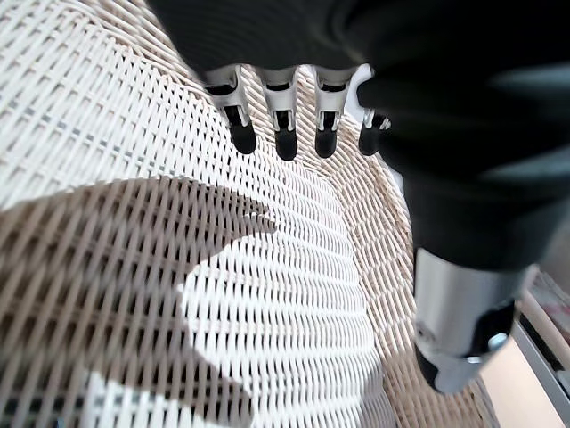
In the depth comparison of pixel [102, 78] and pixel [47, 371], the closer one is pixel [47, 371].
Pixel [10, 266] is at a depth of 9.3cm.
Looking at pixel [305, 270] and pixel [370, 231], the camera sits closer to pixel [305, 270].
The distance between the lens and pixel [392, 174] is 29.1cm.
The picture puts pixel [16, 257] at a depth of 9.5cm.
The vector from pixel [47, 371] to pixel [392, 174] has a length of 29.2cm.
